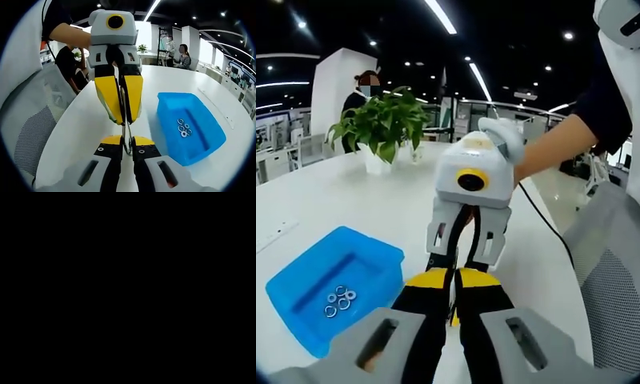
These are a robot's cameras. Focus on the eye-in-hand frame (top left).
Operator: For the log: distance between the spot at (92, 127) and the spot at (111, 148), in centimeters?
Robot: 12.0 cm
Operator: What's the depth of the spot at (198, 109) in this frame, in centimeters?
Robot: 16.5 cm
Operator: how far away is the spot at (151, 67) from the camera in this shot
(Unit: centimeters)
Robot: 64.0 cm
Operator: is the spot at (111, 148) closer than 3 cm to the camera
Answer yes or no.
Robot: No
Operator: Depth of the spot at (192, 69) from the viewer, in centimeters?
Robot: 170.1 cm
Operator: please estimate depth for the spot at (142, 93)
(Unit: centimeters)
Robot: 29.3 cm
